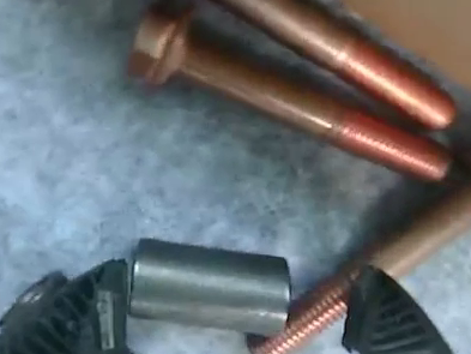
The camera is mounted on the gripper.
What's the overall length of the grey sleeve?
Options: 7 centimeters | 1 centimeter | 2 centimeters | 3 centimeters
3 centimeters
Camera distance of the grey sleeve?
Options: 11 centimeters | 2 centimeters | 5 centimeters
11 centimeters
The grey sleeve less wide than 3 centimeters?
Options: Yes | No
Yes
